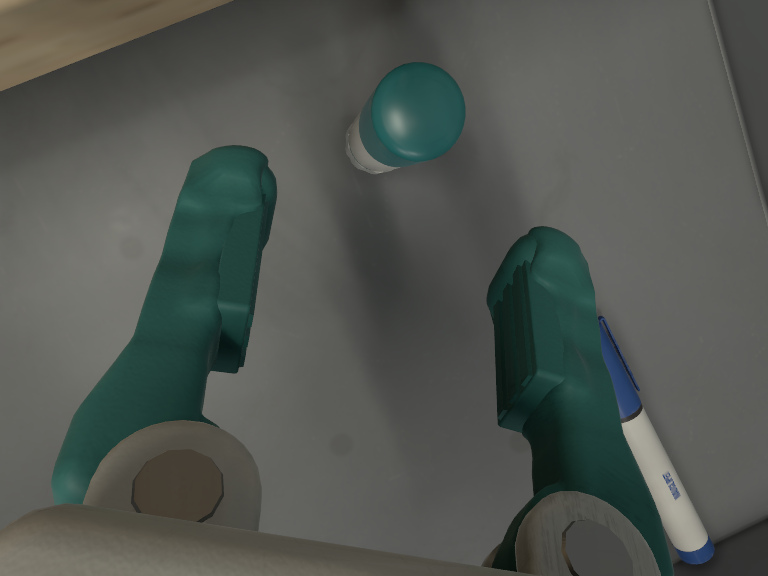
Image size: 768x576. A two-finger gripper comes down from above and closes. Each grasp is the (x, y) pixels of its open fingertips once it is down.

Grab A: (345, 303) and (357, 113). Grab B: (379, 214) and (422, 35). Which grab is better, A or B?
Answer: B

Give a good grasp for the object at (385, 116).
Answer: [[357, 55], [441, 189]]

